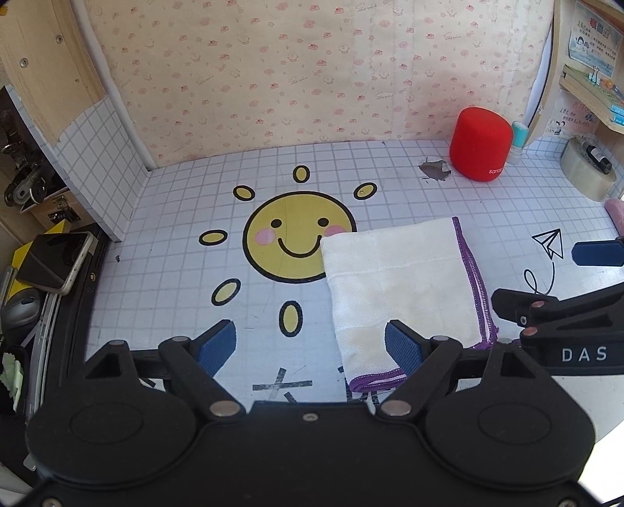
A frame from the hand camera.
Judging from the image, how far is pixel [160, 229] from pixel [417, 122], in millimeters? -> 367 millimeters
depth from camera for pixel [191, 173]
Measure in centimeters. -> 37.1 centimeters
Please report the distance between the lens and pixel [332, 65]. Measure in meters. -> 0.284 meters
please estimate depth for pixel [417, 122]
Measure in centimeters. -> 35.4 centimeters
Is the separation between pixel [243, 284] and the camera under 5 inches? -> no
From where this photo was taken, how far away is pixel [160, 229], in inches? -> 12.5 inches
